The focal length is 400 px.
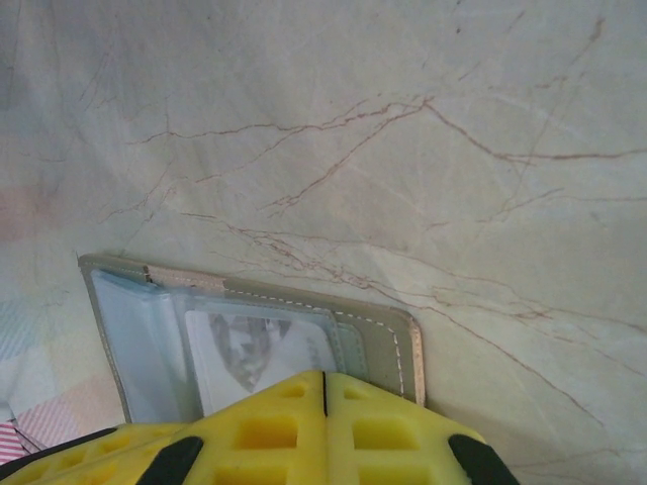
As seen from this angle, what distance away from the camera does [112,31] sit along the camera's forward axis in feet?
0.383

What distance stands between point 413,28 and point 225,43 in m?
0.046

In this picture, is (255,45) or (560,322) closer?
(560,322)

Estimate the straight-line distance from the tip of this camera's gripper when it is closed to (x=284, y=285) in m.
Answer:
0.028

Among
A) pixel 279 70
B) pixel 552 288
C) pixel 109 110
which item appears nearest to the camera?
pixel 552 288

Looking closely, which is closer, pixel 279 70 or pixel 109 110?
pixel 279 70

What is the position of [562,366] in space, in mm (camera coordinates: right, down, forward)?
(39, 20, 63)

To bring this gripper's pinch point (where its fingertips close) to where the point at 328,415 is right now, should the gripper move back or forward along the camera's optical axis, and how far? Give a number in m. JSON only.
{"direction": "back", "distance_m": 0.023}

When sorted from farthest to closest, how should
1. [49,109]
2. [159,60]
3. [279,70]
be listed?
[49,109] → [159,60] → [279,70]

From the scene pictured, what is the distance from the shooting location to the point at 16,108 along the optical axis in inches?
7.38

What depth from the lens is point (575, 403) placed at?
0.064 metres

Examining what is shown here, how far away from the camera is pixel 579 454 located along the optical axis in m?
0.066

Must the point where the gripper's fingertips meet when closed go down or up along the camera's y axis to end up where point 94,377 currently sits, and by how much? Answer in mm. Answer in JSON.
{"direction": "down", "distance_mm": 46}

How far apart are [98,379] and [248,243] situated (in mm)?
188

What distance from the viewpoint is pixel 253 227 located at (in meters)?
0.102

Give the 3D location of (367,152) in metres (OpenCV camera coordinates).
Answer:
(0.009, -0.017, 0.074)

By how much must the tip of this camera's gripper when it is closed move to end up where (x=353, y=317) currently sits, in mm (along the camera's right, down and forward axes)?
(6, -19, -7)

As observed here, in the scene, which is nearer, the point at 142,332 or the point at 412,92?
the point at 412,92

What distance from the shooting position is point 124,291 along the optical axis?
0.138 m

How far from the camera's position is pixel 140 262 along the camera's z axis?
0.150 m

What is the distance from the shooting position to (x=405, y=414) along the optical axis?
7.0 cm

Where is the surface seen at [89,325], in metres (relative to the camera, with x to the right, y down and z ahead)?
(-0.125, 0.045, 0.214)

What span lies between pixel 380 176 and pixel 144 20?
82mm

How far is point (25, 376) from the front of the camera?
399 millimetres

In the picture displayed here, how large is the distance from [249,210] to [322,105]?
3.5 centimetres

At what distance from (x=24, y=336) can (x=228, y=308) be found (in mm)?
332

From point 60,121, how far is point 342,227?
5.55 inches
